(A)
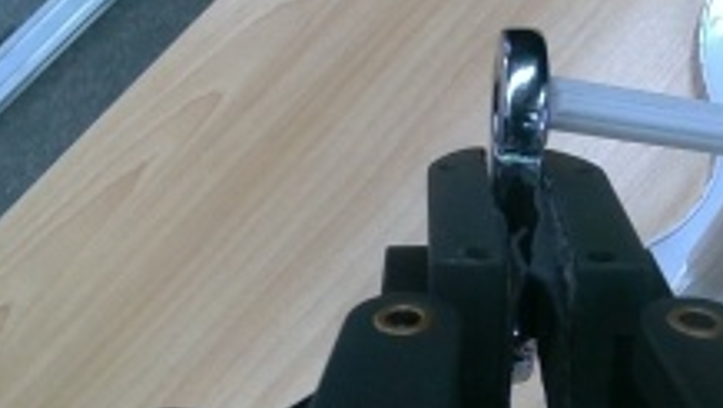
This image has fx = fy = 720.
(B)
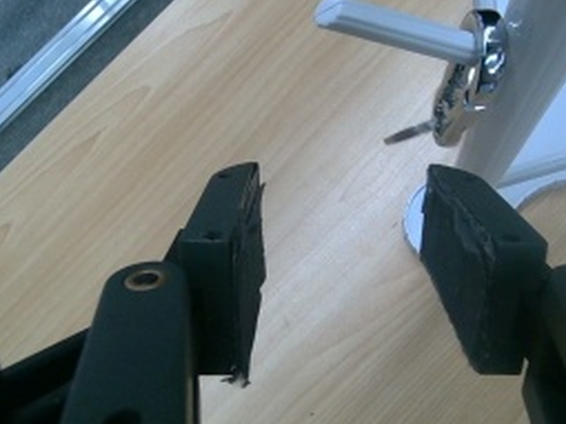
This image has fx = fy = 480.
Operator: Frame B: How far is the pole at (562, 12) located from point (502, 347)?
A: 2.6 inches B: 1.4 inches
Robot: A
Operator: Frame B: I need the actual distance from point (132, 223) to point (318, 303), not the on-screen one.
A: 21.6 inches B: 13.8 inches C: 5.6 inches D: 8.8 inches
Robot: C
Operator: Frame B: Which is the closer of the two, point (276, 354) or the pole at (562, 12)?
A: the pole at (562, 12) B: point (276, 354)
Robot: A
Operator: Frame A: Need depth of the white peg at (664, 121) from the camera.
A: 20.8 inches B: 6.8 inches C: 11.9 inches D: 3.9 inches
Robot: D
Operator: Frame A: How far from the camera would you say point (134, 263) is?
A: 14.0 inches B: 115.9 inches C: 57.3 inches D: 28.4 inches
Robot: A
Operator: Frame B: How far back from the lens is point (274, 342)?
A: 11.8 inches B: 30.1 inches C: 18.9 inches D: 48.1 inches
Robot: A
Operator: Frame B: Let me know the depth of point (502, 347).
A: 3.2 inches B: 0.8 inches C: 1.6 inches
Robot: A
